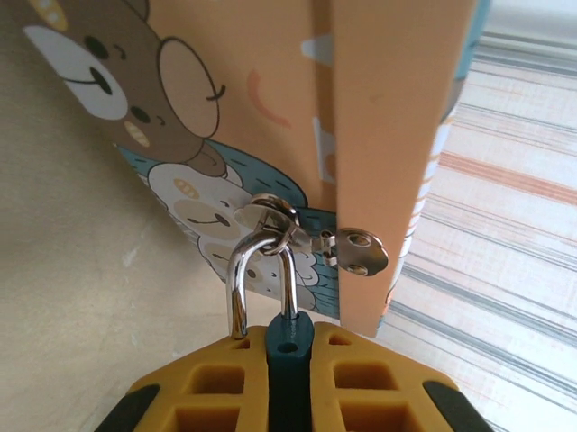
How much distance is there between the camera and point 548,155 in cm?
63.1

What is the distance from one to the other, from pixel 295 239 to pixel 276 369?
3.0cm

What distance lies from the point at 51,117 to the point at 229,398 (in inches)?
3.20

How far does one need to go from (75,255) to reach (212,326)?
12.0cm

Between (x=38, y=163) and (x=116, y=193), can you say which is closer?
(x=38, y=163)

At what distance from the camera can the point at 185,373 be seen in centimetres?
6.9

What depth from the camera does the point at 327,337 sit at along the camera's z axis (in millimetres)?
82

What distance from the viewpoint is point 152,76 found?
59mm

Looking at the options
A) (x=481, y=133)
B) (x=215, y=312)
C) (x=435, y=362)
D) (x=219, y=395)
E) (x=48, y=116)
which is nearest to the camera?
(x=219, y=395)

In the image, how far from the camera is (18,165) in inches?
3.42

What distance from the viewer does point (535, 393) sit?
56.8 centimetres

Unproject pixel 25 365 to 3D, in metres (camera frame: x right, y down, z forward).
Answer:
(-0.081, 0.047, 0.110)

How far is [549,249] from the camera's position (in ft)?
1.97

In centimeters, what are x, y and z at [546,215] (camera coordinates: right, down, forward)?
(45.8, -0.1, 61.3)

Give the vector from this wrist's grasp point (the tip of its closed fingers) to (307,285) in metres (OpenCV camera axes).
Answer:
(0.006, -0.011, 0.025)

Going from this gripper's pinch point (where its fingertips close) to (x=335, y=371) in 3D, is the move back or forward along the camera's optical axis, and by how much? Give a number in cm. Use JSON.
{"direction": "back", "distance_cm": 2.4}

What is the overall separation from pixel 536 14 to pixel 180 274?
84.2 cm

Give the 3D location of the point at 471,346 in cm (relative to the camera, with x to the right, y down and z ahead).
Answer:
(32.3, 22.6, 60.7)

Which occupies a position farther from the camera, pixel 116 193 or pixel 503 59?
pixel 503 59

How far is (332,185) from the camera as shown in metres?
0.07

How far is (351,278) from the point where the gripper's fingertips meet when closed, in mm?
24

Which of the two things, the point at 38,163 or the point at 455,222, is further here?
the point at 455,222

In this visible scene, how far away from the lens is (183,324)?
184mm

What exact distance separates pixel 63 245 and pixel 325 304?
0.09 m

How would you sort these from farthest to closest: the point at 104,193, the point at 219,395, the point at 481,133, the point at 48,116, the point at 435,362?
the point at 481,133, the point at 435,362, the point at 104,193, the point at 48,116, the point at 219,395

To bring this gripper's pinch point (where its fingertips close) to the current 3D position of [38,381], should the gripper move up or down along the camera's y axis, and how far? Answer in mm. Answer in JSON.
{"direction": "down", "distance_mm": 20}
